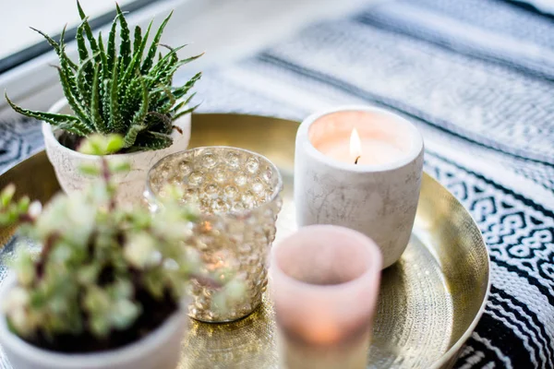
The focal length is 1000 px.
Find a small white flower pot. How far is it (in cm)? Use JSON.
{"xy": [126, 180], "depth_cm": 58.1}
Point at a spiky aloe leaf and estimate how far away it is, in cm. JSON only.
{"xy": [53, 118], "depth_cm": 59.3}
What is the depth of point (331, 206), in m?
0.556
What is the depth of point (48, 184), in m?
0.661
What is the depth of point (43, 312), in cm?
43.5
